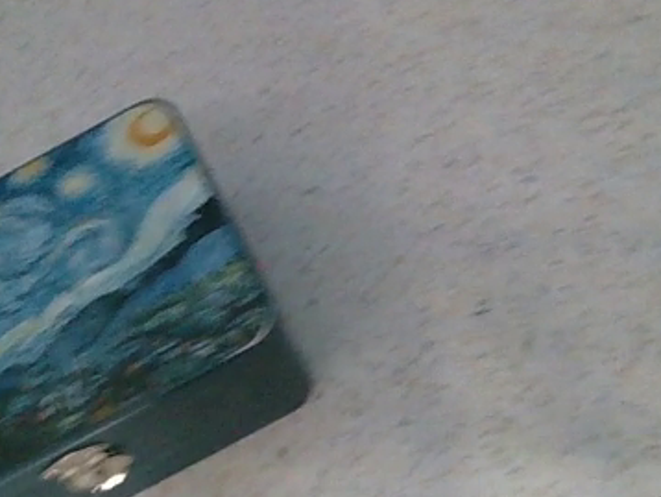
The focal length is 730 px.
Prompt: Depth reading at the tin at (50, 350)?
Response: Around 252 millimetres

Prompt: Looking at this photo, what's the depth of point (582, 322)?
Response: Around 301 millimetres

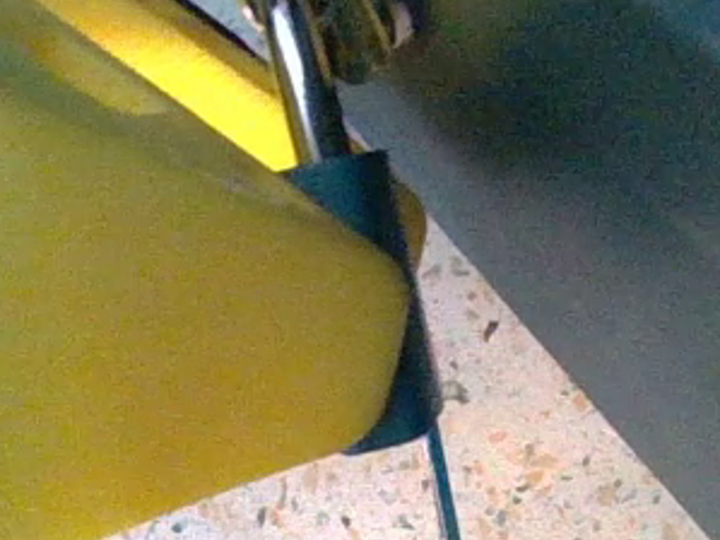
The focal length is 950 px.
Prompt: Depth reading at point (350, 203)?
Response: Around 77 millimetres

Prompt: Looking at this photo, what's the depth of point (256, 285)?
Response: Around 65 millimetres

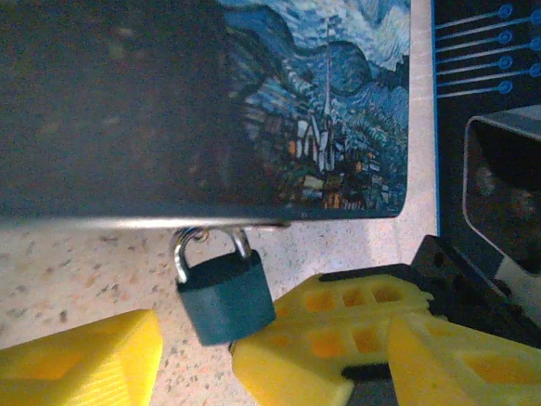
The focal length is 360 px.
Prompt: Depth reading at point (63, 306)?
Response: Around 108 millimetres

Prompt: Looking at this photo, what's the depth of point (160, 366)?
Response: Around 138 millimetres

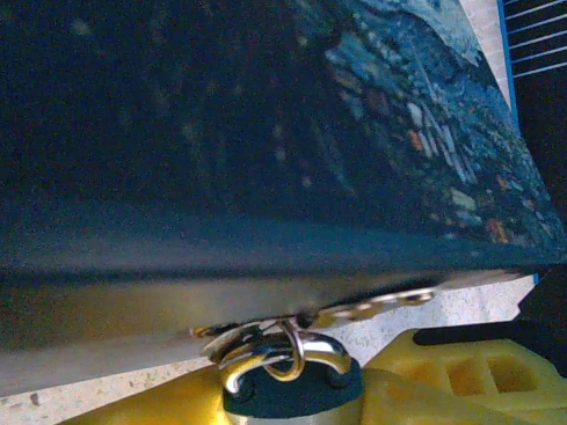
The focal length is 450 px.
Prompt: Depth reading at the speckled counter at (24, 405)?
Response: Around 113 millimetres

Prompt: Looking at this photo, what's the depth of the small padlock at (293, 397)?
Response: Around 78 millimetres

